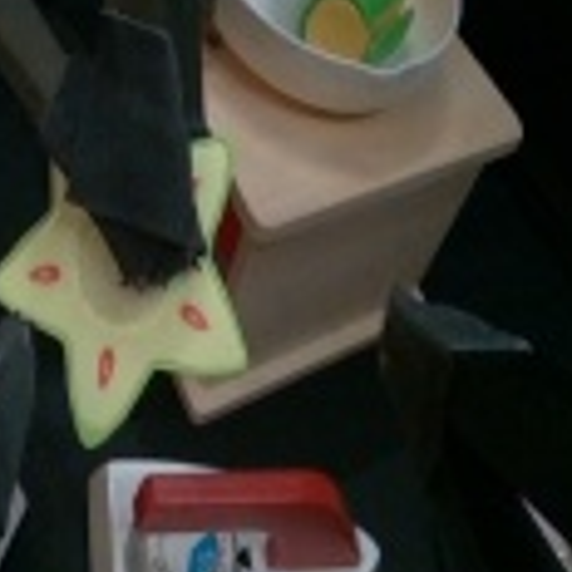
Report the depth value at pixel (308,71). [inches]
12.1 in
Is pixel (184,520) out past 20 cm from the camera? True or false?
True
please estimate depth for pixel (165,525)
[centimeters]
27.2 cm
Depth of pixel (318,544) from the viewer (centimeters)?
31.6 cm
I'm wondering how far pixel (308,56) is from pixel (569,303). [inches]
10.9 in
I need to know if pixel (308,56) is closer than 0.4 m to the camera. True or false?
True
